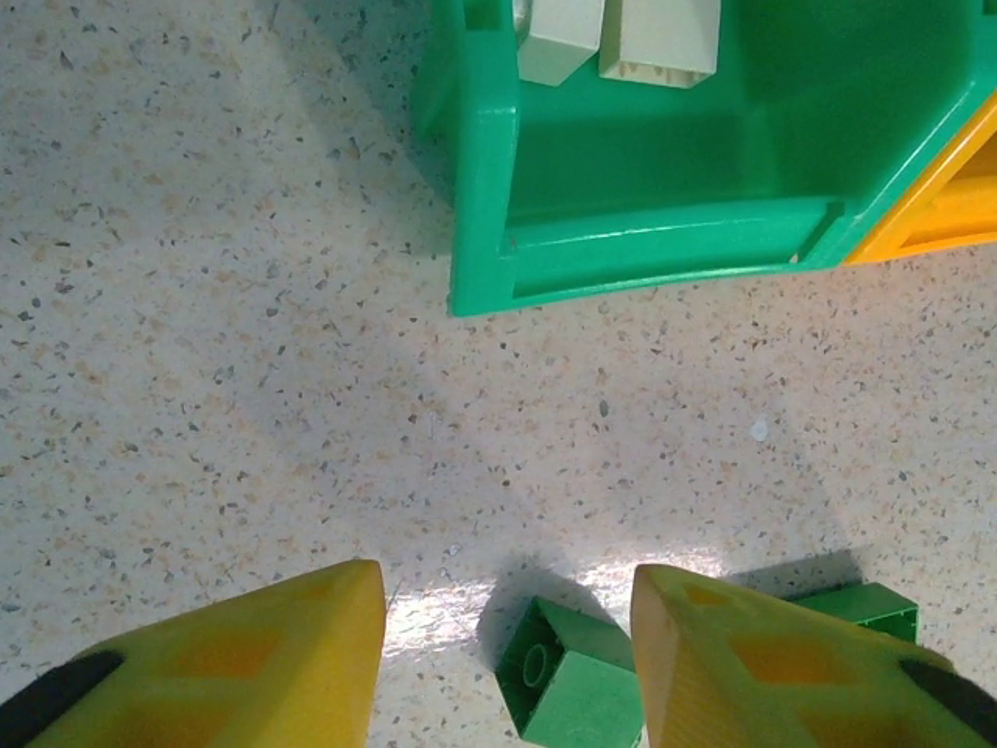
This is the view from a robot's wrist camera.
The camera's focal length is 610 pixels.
Operator: Homework: in the wrist camera image, how far above or below the gripper axis is the green block located at (x=566, y=677) (mm)? Just the number. Positive means down.
Robot: 90
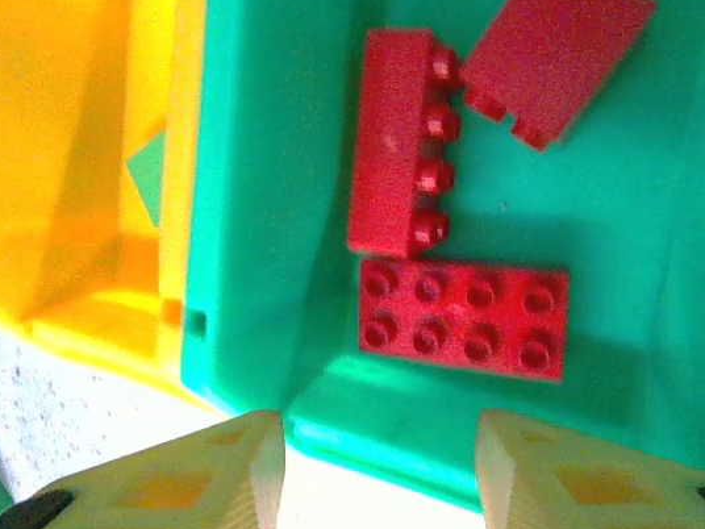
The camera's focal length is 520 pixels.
Operator: Homework: in the wrist camera image, how far above or below the gripper axis is the red lego located at (x=572, y=19) (mm)? Just the number. Positive means down.
Robot: -66
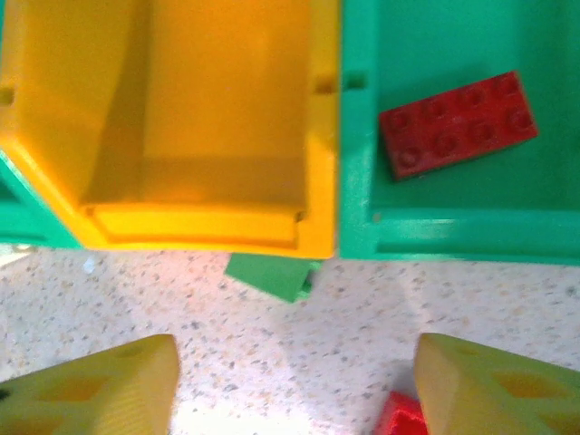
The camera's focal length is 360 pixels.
Operator: Homework: in the wrist camera image, how far above or below the gripper axis is the red lego located at (x=480, y=118) (mm)? Just the number. Count down as positive.
Robot: -44
